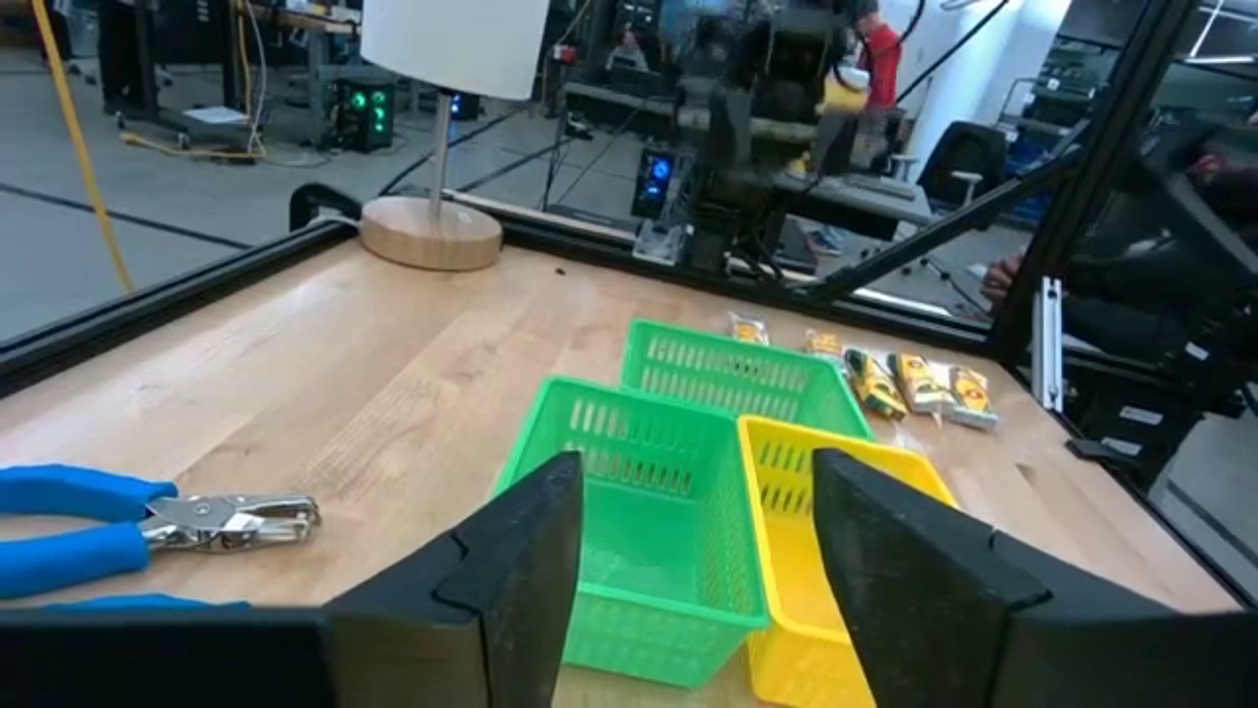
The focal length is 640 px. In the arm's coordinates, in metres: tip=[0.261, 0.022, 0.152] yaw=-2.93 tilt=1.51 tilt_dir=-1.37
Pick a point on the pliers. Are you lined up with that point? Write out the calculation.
Pliers: at (160, 522)
Where the gripper would land, going straight down: below the image
Gap right in the image ≈ -0.184 m
Gap up in the image ≈ 0.120 m
Image right, in the arm's axes = (cos(yaw), sin(yaw)) = (cos(-2.93), sin(-2.93)) = (-0.978, -0.210)
Image up, in the arm's axes = (-sin(yaw), cos(yaw)) = (0.210, -0.978)
Move = gap right * image right + gap up * image up = -0.184 * (-0.978, -0.210) + 0.120 * (0.210, -0.978) = (0.205, -0.079) m
Target = tip + move = (0.261, 0.022) + (0.205, -0.079) = (0.466, -0.057) m
Distance to move = sqrt(0.205^2 + (-0.079)^2) = 0.220 m
Lined up (within 0.02 m)? 0.220 >= 0.02, so no
